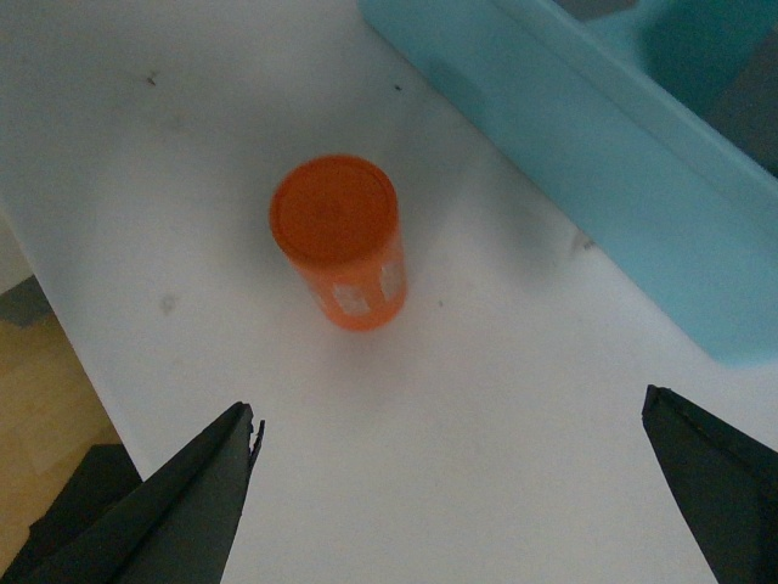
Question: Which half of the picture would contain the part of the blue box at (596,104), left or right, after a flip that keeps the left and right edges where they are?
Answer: right

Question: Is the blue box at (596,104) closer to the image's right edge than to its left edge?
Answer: yes

